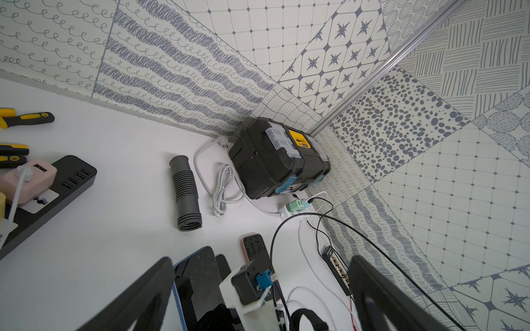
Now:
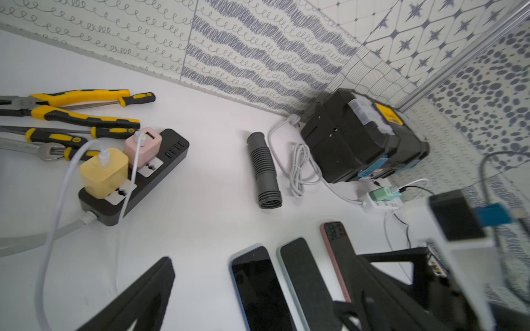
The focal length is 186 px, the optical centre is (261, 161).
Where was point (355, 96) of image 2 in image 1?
[271, 125]
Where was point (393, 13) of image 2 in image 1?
[297, 63]
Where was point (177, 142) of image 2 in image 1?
[80, 170]
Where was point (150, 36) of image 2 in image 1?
[49, 49]
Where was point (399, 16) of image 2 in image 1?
[302, 65]
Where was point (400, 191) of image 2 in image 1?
[308, 202]
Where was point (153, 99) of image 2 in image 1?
[51, 120]
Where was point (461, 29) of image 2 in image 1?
[345, 80]
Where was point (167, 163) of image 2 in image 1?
[65, 195]
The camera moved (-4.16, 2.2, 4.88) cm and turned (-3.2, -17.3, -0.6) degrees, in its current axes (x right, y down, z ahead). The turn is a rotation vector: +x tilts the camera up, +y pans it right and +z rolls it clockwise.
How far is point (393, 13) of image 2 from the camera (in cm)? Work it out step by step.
Same point in image 1: (297, 63)
Lens distortion: small, but non-square pixels can throw off triangulation
Depth by eye ≈ 44.3 cm
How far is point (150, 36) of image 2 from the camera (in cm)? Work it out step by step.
Same point in image 1: (49, 49)
Lens distortion: small, but non-square pixels can throw off triangulation
Depth by eye ≈ 37.7 cm
